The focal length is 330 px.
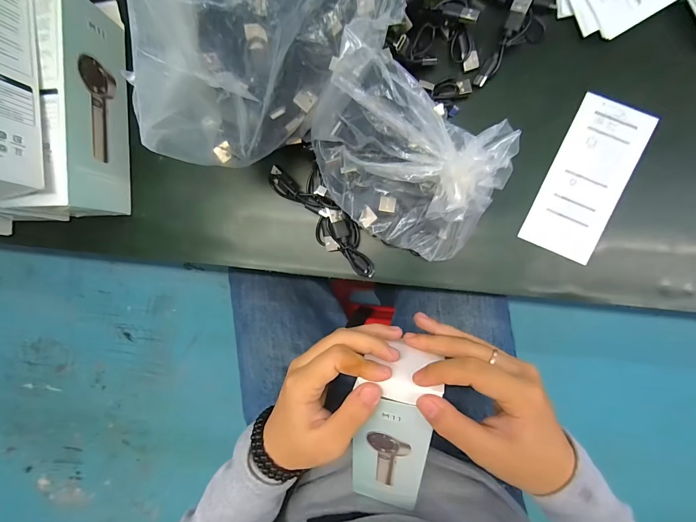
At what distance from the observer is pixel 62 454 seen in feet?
3.742

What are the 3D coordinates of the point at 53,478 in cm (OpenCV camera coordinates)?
(-102.3, 75.5, 113.1)

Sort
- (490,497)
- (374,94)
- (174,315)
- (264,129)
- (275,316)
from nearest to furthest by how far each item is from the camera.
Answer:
(374,94), (264,129), (490,497), (275,316), (174,315)

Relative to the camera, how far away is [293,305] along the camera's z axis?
49.9cm

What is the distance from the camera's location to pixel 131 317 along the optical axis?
1.098m

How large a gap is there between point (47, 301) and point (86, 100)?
1218 millimetres

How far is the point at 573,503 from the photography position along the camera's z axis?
0.205m

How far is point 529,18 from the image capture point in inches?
9.50

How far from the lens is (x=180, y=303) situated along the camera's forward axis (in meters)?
1.094

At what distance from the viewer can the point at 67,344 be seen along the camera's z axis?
112.3 cm

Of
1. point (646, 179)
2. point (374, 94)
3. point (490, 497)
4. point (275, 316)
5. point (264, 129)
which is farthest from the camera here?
point (275, 316)

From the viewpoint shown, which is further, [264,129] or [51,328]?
[51,328]

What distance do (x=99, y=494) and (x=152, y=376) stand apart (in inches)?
17.41

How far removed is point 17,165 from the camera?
8.40 inches

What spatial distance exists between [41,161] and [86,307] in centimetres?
111.6

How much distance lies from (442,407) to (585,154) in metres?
0.218

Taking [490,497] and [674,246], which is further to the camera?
[490,497]

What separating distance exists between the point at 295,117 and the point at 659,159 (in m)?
0.274

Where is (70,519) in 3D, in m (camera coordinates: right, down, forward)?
(-0.975, 0.907, 1.144)

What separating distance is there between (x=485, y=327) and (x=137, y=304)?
3.696 ft

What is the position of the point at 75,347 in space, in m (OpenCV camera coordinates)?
(-0.946, 0.300, 1.129)

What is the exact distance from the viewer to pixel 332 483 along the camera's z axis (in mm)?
335

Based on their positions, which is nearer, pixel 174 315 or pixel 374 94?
pixel 374 94
